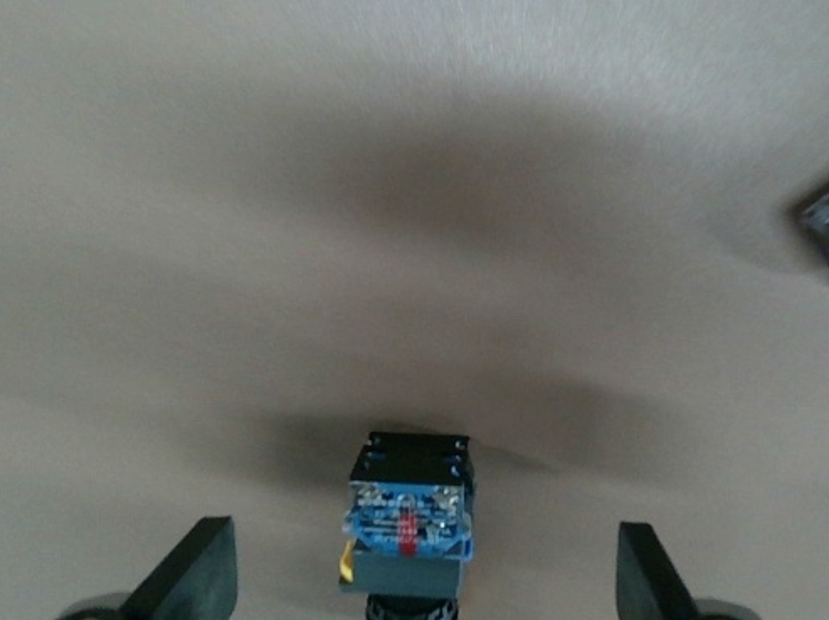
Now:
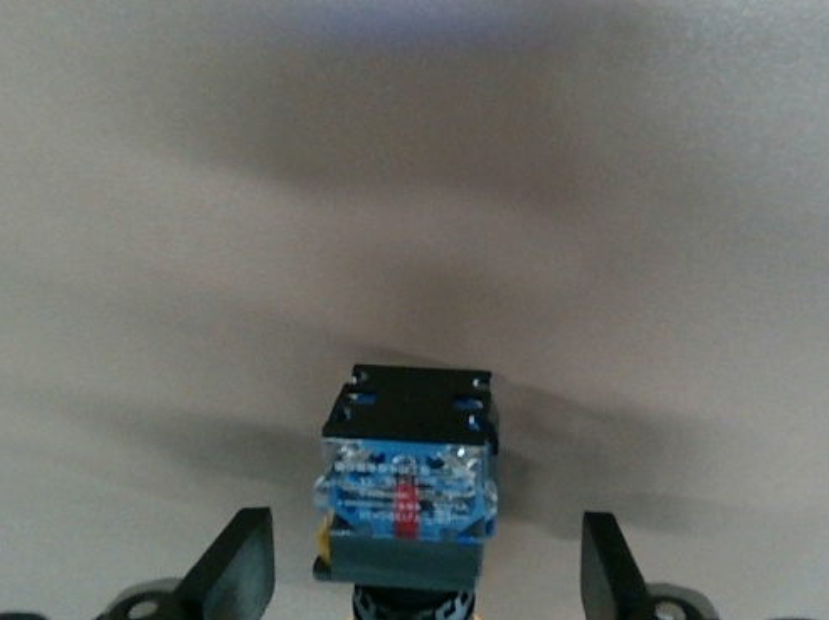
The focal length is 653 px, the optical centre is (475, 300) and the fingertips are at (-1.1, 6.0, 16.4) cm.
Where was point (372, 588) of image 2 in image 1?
[381, 597]
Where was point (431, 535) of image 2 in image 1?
[425, 553]
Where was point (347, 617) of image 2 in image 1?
out of view
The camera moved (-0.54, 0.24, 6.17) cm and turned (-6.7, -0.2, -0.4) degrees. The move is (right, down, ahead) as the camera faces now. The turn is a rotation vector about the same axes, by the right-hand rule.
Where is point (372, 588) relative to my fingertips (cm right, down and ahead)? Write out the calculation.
In image 1: (381, 597)
Lens distortion: small
Corrected for the turn = (381, 597) rotated by (6.7, 0.2, 0.4) degrees = (386, 508)
Shift in y = 508 - 588 = -80 px
Pixels from centre = 508 - 300 = 208 px
Depth = (focal length * move down - pixels from centre * move ahead) / shift = (653 * 0.24 - 208 * 6.17) / (-80) = (156.72 - 1283.36) / (-80) = -1126.64 / (-80) = 14.1 cm
Right of the camera = (x - centre x) * depth / focal length = (372 - 475) * 14.1 / 653 = -2.2 cm
Down from the camera = (y - centre y) * depth / focal length = (588 - 300) * 14.1 / 653 = 6.2 cm
From the fingertips = (right, down, depth) - fingertips = (-2.2, 6.2, 14.1) - (-1.1, 6.0, 16.4) = (-1.1, 0.2, -2.3) cm
If I closed now, would that point be between the fingertips? yes
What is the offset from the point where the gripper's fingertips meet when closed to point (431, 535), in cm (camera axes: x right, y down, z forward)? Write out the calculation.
In image 1: (425, 553)
Lens distortion: small
Corrected for the turn = (425, 553) rotated by (6.7, 0.2, 0.4) degrees = (428, 468)
Shift in y = 468 - 535 = -67 px
Pixels from centre = 468 - 300 = 168 px
Depth = (focal length * move down - pixels from centre * move ahead) / shift = (653 * 0.24 - 168 * 6.17) / (-67) = (156.72 - 1036.56) / (-67) = -879.84 / (-67) = 13.1 cm
Right of the camera = (x - centre x) * depth / focal length = (431 - 475) * 13.1 / 653 = -0.9 cm
Down from the camera = (y - centre y) * depth / focal length = (535 - 300) * 13.1 / 653 = 4.7 cm
From the fingertips = (right, down, depth) - fingertips = (-0.9, 4.7, 13.1) - (-1.1, 6.0, 16.4) = (0.2, -1.3, -3.3) cm
If I closed now, would that point be between the fingertips? maybe
